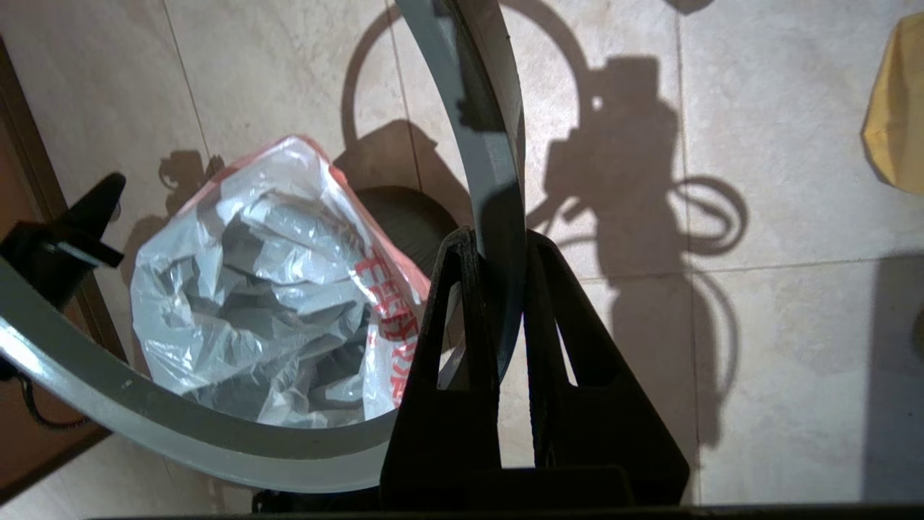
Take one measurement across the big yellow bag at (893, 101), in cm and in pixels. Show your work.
True size ~ 13.8 cm
Edge pixels: (893, 30), (893, 184)
Apparent size = 184 - 30 = 154 px
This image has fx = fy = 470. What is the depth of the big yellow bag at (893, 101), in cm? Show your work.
Distance = focal length * true size / apparent size = 470 * 13.8 / 154 = 42.1 cm
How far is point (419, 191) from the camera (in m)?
0.572
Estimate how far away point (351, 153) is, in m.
0.581
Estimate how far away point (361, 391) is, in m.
0.368
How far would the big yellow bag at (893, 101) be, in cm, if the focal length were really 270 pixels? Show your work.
Distance = focal length * true size / apparent size = 270 * 13.8 / 154 = 24.2 cm
